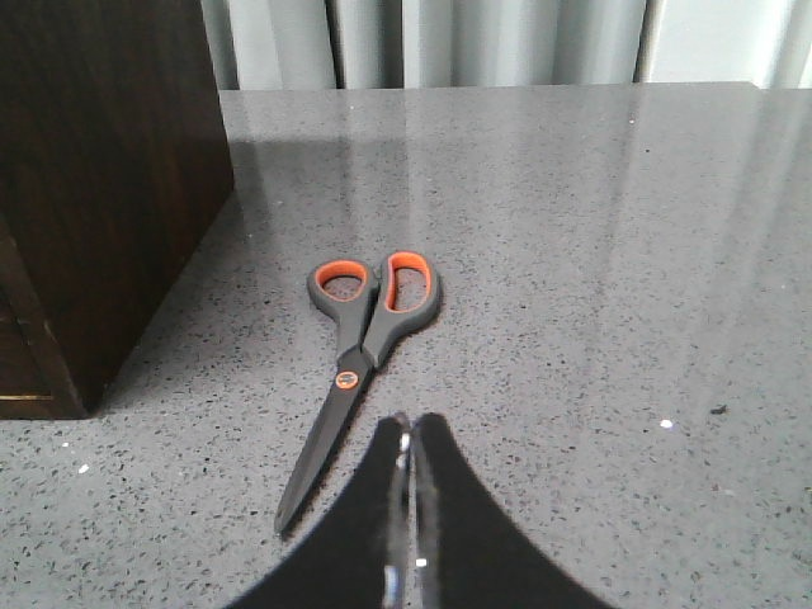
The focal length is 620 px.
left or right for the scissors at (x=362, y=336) left
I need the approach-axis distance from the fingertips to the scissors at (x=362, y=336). 7.7 inches.
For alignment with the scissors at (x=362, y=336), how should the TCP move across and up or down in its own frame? 0.9 inches to the left, then 2.6 inches down.
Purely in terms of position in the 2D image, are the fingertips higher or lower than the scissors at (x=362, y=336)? Lower.
